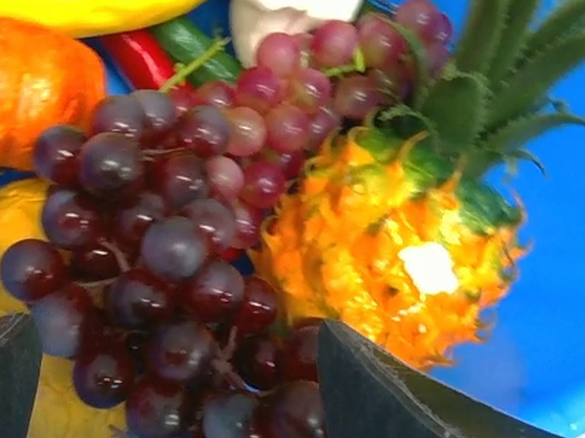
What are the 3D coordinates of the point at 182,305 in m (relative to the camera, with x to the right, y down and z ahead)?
(-0.032, 0.025, 0.178)

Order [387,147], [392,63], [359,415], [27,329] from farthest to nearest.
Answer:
[392,63] → [387,147] → [27,329] → [359,415]

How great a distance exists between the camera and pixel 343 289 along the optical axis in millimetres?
229

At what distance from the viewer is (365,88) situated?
26.9 cm

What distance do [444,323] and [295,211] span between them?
69mm

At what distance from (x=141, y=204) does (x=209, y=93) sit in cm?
7.3

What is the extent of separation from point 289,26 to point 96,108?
0.098 meters

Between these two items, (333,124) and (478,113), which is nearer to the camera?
(478,113)

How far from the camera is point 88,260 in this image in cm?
18.1

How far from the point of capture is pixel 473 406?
0.096 m

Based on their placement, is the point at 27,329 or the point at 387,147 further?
the point at 387,147

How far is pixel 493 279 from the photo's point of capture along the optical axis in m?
0.234

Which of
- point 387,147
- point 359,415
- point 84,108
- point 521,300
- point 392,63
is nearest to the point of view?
point 359,415

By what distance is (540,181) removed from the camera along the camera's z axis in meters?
0.307

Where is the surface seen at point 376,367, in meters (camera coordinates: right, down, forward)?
(0.014, 0.026, 0.109)

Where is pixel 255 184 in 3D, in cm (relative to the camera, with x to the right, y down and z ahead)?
(-1.5, -1.3, 24.3)

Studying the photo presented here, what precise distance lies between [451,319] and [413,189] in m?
0.050

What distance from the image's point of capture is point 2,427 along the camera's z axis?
114mm

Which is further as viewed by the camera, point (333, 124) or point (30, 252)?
point (333, 124)

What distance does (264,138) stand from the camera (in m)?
0.241

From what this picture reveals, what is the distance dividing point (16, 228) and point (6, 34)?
2.64 inches

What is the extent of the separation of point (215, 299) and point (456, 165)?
0.106 m

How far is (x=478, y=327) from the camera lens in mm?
241
